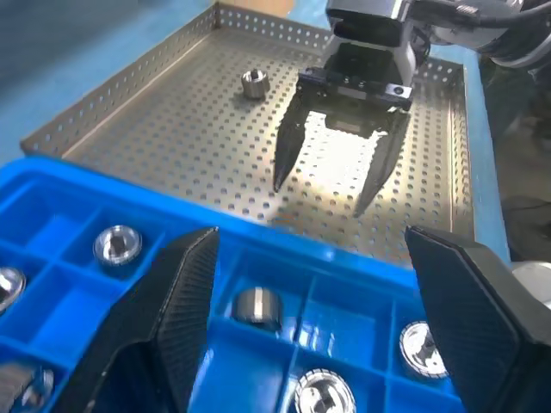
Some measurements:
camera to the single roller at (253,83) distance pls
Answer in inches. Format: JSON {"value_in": 16.4}
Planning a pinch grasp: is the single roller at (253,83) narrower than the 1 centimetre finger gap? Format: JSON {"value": false}
